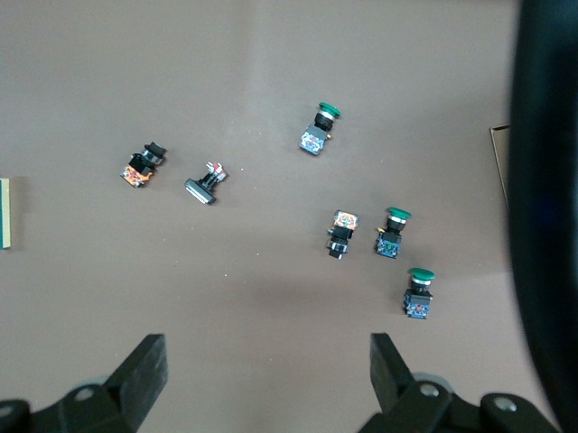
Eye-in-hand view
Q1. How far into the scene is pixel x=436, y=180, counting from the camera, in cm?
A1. approximately 57.3 centimeters

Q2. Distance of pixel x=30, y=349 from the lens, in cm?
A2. approximately 62.9 centimeters

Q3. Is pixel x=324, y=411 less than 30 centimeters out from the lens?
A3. no

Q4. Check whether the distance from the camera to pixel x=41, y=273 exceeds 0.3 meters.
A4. yes

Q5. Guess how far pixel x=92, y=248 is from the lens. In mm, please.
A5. approximately 605 millimeters

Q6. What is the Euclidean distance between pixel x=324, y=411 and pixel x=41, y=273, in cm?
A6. approximately 56.0 centimeters

